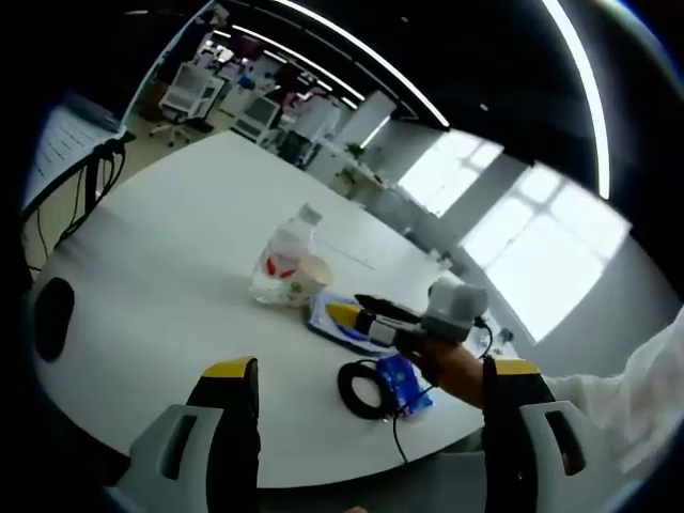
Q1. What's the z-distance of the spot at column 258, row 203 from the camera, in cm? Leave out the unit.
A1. 54.5

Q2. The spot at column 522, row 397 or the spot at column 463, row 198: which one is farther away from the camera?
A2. spot at column 463, row 198

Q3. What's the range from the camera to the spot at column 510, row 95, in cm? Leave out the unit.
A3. 203.5

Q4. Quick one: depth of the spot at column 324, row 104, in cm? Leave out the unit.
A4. 219.4

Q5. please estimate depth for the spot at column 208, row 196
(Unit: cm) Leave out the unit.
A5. 41.4

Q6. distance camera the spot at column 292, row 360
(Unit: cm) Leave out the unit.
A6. 29.7

